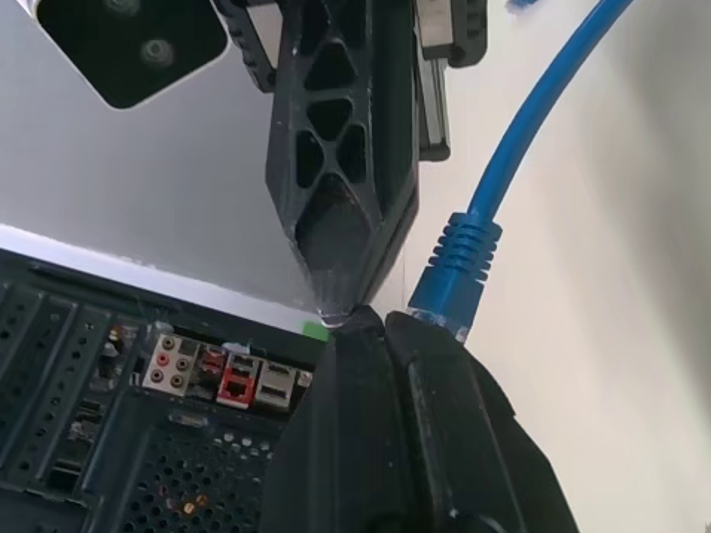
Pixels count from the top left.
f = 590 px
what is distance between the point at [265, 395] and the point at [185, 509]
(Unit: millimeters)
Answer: 77 mm
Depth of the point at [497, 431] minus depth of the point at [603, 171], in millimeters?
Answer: -183 mm
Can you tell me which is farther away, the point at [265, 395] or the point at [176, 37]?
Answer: the point at [265, 395]
